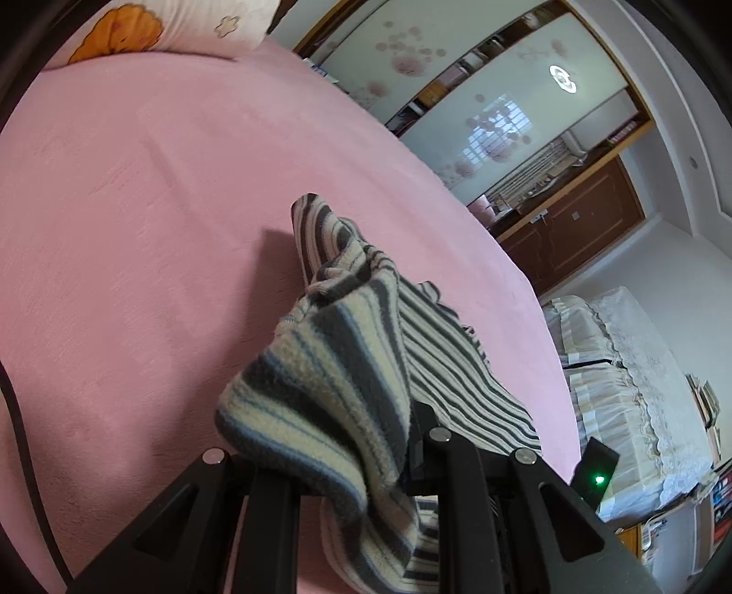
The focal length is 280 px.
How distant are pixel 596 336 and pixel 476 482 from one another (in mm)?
1761

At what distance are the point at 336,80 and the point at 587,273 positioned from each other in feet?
9.069

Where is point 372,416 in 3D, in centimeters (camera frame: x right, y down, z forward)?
(0.2, 2.9, 7.2)

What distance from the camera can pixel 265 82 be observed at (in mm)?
383

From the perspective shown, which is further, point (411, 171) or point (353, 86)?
point (353, 86)

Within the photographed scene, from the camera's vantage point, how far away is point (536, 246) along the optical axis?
7.474 ft

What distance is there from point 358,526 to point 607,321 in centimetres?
192.4

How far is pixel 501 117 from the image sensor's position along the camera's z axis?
1341 millimetres

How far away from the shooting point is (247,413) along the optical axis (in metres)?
0.064

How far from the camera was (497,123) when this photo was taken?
137.6 cm

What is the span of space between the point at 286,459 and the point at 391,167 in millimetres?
622

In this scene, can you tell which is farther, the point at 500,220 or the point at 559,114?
the point at 500,220

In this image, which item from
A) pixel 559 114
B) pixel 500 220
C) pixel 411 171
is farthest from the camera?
pixel 500 220

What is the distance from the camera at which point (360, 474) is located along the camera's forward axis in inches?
2.70

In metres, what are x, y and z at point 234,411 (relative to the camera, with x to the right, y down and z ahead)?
(-0.034, 0.026, 0.064)

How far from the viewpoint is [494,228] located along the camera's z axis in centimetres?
186.2

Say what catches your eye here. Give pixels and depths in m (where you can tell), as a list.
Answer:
- garment [330, 389]: 0.071 m
- bed [137, 229]

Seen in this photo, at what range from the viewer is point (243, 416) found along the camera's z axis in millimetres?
64
